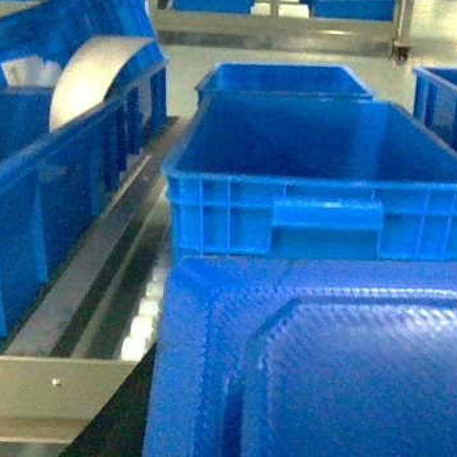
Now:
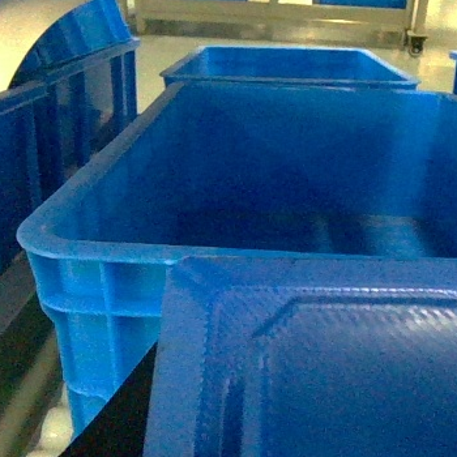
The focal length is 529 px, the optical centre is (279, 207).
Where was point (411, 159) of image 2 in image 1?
[369, 149]
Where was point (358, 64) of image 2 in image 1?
[338, 78]
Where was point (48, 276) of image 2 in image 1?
[176, 189]
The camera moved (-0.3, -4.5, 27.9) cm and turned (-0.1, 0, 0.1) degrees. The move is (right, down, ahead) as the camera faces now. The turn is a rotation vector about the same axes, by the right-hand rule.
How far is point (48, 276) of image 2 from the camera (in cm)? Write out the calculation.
In image 1: (176, 189)
Lens distortion: small
Without the rotation = (176, 189) rotated by (0.1, 0, -0.1) degrees = (176, 188)
Disparity in x = 176 − 48 = 128 px
Pixels from centre = 176 − 279 = -103 px
Depth = (focal length × move right − pixels from centre × move ahead) / disparity = (529 × (-0.3) − (-103) × 27.9) / 128 = (-158.7 − (-2873.7)) / 128 = 2715 / 128 = 21.2 cm
